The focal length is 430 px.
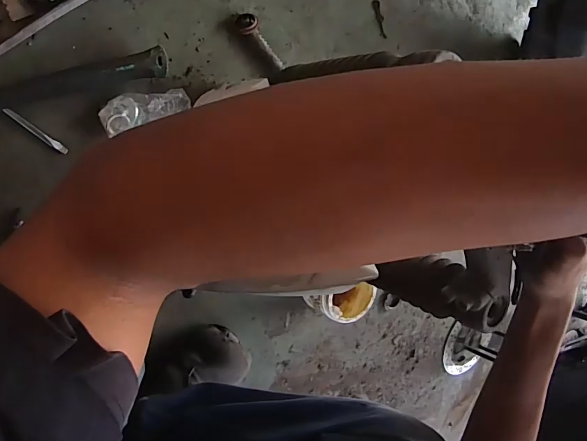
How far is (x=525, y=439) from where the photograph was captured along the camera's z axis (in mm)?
348

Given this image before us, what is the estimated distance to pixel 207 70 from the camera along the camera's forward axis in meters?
0.59

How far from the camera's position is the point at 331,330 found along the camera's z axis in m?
0.82

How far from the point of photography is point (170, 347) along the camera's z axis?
2.058 feet

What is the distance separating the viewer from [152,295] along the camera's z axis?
6.36 inches

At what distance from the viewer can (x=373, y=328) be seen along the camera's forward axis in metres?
0.88

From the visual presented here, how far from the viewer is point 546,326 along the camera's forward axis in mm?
325
